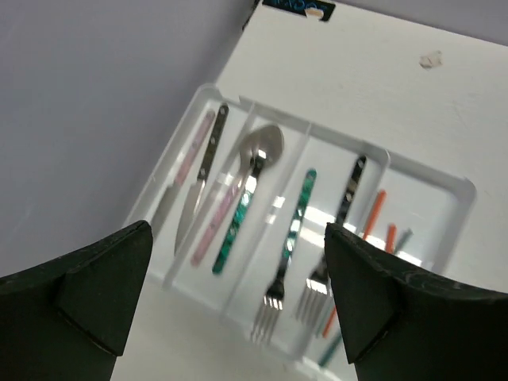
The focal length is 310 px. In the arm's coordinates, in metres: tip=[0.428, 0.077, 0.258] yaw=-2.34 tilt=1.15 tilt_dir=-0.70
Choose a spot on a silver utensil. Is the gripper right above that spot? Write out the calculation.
Silver utensil: pixel (193, 200)
Going straight down, the gripper lands at: (278, 258)
Offset right in the image ≈ -0.113 m
Offset up in the image ≈ 0.077 m
Image right, in the arm's axes = (cos(yaw), sin(yaw)) = (cos(-2.34), sin(-2.34)) = (-0.696, -0.718)
Image up, in the arm's axes = (-sin(yaw), cos(yaw)) = (0.718, -0.696)
Move = offset right * image right + offset up * image up = -0.113 * (-0.696, -0.718) + 0.077 * (0.718, -0.696) = (0.134, 0.028) m
New position = tip + move = (0.428, 0.077) + (0.134, 0.028) = (0.562, 0.105) m
Distance to move = sqrt(0.134^2 + 0.028^2) = 0.137 m
Lined up (within 0.02 m)? 0.137 >= 0.02, so no
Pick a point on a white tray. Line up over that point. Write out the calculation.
White tray: pixel (429, 202)
Going straight down, the gripper lands at: (278, 258)
Offset right in the image ≈ 0.183 m
Offset up in the image ≈ 0.064 m
Image right, in the arm's axes = (cos(yaw), sin(yaw)) = (cos(-2.34), sin(-2.34)) = (-0.696, -0.718)
Image up, in the arm's axes = (-sin(yaw), cos(yaw)) = (0.718, -0.696)
Move = offset right * image right + offset up * image up = 0.183 * (-0.696, -0.718) + 0.064 * (0.718, -0.696) = (-0.081, -0.176) m
New position = tip + move = (0.428, 0.077) + (-0.081, -0.176) = (0.347, -0.099) m
Distance to move = sqrt((-0.081)^2 + (-0.176)^2) = 0.194 m
Lined up to begin with (within 0.02 m)? 0.194 >= 0.02, so no
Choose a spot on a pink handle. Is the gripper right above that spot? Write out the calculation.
Pink handle: pixel (205, 126)
Going straight down, the gripper lands at: (278, 258)
Offset right in the image ≈ -0.099 m
Offset up in the image ≈ 0.183 m
Image right, in the arm's axes = (cos(yaw), sin(yaw)) = (cos(-2.34), sin(-2.34)) = (-0.696, -0.718)
Image up, in the arm's axes = (-sin(yaw), cos(yaw)) = (0.718, -0.696)
Move = offset right * image right + offset up * image up = -0.099 * (-0.696, -0.718) + 0.183 * (0.718, -0.696) = (0.200, -0.056) m
New position = tip + move = (0.428, 0.077) + (0.200, -0.056) = (0.628, 0.021) m
Distance to move = sqrt(0.200^2 + (-0.056)^2) = 0.208 m
Lined up (within 0.02 m)? 0.208 >= 0.02, so no
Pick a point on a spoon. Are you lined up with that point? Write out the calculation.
Spoon: pixel (262, 147)
Going straight down, the gripper lands at: (278, 258)
Offset right in the image ≈ -0.018 m
Offset up in the image ≈ 0.147 m
Image right, in the arm's axes = (cos(yaw), sin(yaw)) = (cos(-2.34), sin(-2.34)) = (-0.696, -0.718)
Image up, in the arm's axes = (-sin(yaw), cos(yaw)) = (0.718, -0.696)
Move = offset right * image right + offset up * image up = -0.018 * (-0.696, -0.718) + 0.147 * (0.718, -0.696) = (0.118, -0.089) m
New position = tip + move = (0.428, 0.077) + (0.118, -0.089) = (0.546, -0.012) m
Distance to move = sqrt(0.118^2 + (-0.089)^2) = 0.148 m
Lined up (within 0.02 m)? 0.148 >= 0.02, so no
